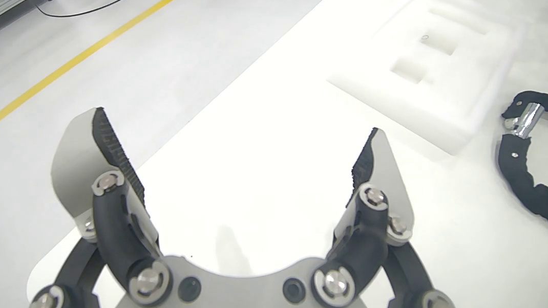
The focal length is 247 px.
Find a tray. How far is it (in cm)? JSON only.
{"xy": [447, 114], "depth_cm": 29.3}
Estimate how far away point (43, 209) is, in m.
0.999
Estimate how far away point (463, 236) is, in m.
0.248
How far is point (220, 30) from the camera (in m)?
1.598
